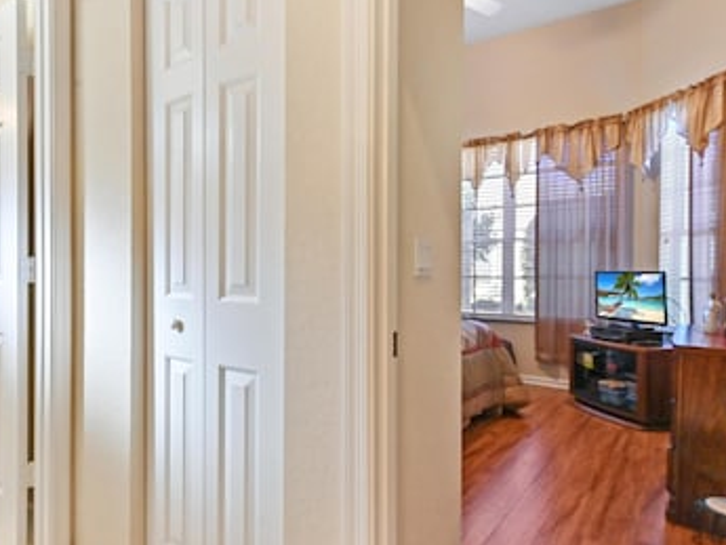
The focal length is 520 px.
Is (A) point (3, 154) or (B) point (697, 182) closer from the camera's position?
(A) point (3, 154)

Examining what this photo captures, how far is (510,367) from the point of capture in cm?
428

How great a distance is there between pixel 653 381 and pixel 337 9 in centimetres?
371

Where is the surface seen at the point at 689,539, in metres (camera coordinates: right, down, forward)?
(1.28, 1.09, 2.39)

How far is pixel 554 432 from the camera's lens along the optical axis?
12.4 feet

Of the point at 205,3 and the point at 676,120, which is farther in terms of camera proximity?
the point at 676,120

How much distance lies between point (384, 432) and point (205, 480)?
0.63 m

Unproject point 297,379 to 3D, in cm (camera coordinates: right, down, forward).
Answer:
(-17, 26, 124)

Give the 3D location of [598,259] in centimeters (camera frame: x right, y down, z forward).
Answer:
(192, -11, 487)

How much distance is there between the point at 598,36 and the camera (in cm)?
492

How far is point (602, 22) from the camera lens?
4.89m

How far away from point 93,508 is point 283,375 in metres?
1.02

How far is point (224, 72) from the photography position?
4.61 feet

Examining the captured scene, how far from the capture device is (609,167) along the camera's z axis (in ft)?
15.8

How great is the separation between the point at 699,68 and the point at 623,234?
129 cm

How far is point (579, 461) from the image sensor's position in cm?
323

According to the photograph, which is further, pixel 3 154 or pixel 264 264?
pixel 3 154

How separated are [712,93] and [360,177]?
12.7ft

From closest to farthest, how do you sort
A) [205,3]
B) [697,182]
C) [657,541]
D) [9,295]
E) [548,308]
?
[205,3], [9,295], [657,541], [697,182], [548,308]

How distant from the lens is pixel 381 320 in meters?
1.16

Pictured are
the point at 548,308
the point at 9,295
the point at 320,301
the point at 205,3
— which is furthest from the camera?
the point at 548,308

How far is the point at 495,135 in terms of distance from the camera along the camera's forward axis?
5.44m

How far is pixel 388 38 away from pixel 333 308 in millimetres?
603
